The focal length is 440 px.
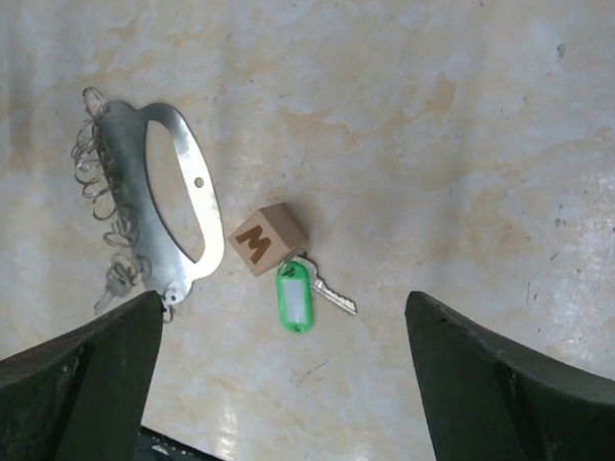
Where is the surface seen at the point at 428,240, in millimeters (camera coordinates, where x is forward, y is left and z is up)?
(248, -68, -5)

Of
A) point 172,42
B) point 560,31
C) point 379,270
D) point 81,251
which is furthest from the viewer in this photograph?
point 81,251

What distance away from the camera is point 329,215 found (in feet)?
0.873

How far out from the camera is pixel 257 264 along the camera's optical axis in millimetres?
255

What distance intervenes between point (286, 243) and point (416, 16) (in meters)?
0.139

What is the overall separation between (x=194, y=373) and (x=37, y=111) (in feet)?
0.782

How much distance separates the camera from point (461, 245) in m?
0.242

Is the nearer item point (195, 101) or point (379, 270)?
point (379, 270)

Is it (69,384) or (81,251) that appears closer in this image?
(69,384)

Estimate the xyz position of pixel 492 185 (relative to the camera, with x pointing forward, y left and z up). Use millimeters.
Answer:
(232, -97, 24)

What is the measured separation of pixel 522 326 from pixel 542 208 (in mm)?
64

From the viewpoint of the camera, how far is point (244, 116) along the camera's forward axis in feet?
0.903

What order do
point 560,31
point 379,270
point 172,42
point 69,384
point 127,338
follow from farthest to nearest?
point 172,42 > point 379,270 > point 560,31 > point 127,338 > point 69,384

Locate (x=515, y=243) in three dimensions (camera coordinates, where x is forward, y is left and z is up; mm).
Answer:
(232, -109, -7)

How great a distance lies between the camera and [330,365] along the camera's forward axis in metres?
0.283

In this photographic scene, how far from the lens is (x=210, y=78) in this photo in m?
0.279

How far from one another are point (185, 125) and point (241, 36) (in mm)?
68

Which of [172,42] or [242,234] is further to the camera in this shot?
[172,42]

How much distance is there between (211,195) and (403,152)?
128 millimetres

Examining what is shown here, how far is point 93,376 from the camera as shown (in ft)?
0.304

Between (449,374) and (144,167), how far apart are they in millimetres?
264

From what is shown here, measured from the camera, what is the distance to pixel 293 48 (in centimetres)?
25.7

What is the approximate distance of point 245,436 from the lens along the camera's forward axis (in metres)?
0.318
